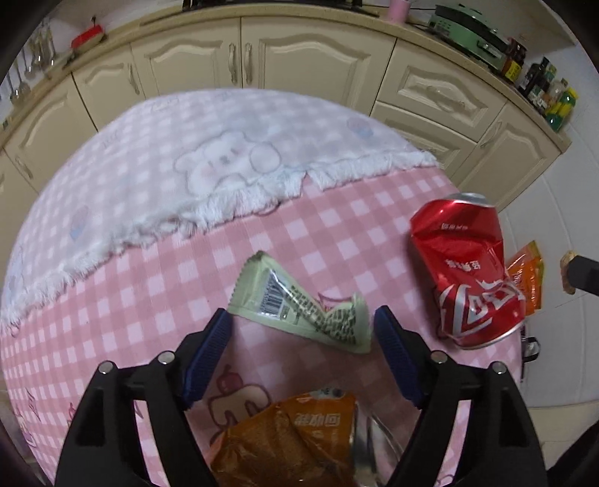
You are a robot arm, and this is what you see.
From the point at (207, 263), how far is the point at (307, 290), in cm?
6.1cm
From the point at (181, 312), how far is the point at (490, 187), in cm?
112.3cm
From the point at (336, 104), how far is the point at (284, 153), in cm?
10.6cm
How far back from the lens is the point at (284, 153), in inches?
6.7in
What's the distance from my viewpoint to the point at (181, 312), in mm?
117mm
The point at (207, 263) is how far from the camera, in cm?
13.1cm
